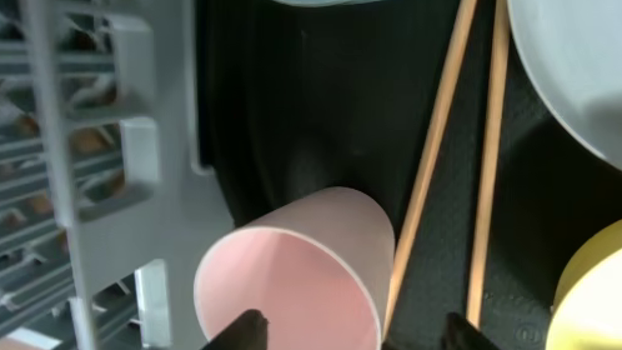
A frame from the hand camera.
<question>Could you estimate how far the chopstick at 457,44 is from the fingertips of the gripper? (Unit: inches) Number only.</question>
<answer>5.5</answer>
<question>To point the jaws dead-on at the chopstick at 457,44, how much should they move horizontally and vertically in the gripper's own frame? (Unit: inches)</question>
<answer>right by 1.9 / up by 2.0</answer>
